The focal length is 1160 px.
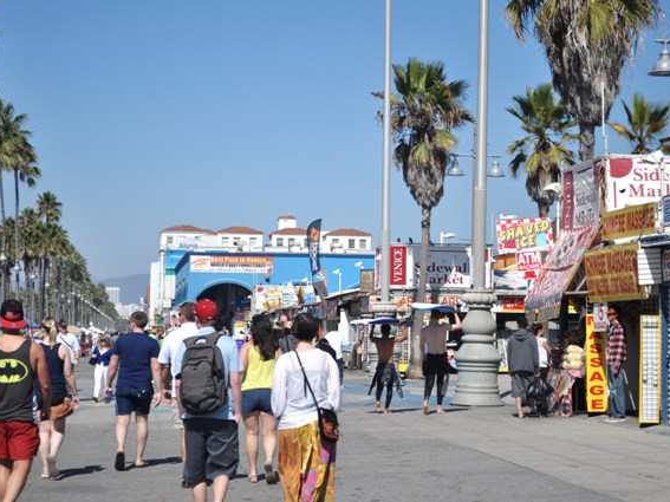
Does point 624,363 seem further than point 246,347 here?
Yes

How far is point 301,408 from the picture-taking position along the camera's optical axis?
8291 millimetres

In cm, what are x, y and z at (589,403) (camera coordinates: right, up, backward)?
(433, -260, -1967)

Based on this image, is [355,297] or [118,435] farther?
[355,297]

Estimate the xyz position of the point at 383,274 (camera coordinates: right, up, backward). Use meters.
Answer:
(1.46, -0.71, -34.89)

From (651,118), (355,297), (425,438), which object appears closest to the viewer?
(425,438)

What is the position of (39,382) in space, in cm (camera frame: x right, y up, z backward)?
(-228, -101, -895)

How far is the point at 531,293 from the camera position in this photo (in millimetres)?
22499

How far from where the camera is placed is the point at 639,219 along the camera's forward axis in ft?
60.2

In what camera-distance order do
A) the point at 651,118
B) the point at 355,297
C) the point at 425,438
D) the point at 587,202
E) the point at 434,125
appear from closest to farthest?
the point at 425,438 < the point at 587,202 < the point at 651,118 < the point at 434,125 < the point at 355,297

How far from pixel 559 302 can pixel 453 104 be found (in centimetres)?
1826

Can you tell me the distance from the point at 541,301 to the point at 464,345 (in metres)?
2.21

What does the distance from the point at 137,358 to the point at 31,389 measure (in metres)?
3.73

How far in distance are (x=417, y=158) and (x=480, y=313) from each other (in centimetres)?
1559

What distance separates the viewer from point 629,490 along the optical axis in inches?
424

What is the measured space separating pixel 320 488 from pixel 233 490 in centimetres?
316

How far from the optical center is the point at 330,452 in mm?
8266

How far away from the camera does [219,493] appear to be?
8727mm

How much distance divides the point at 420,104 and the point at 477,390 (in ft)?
55.8

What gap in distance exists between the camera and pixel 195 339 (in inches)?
360

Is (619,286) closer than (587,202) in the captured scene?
Yes

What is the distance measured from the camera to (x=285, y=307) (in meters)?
71.4

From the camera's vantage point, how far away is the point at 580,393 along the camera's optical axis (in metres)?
20.9
